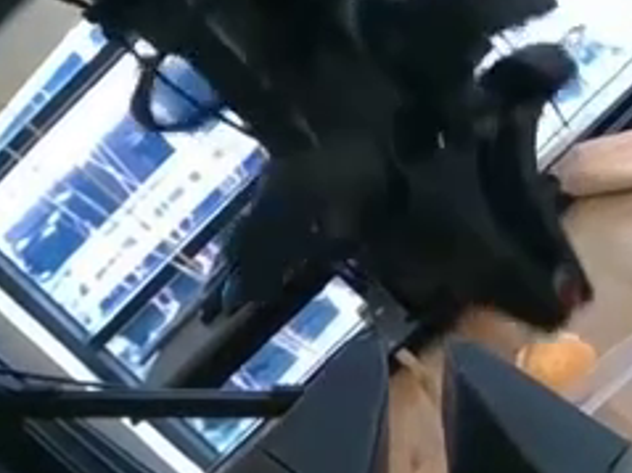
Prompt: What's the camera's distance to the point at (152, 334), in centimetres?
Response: 350.0 cm or so.

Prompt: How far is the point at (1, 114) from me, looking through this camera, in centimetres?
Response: About 329.9 cm from the camera.

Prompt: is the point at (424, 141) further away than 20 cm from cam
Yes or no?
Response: yes

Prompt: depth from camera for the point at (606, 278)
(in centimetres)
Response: It's roughly 61.0 cm from the lens.

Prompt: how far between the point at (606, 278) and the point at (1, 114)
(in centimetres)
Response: Just about 308.2 cm.

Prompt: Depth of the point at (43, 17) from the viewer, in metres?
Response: 3.243 m from the camera.

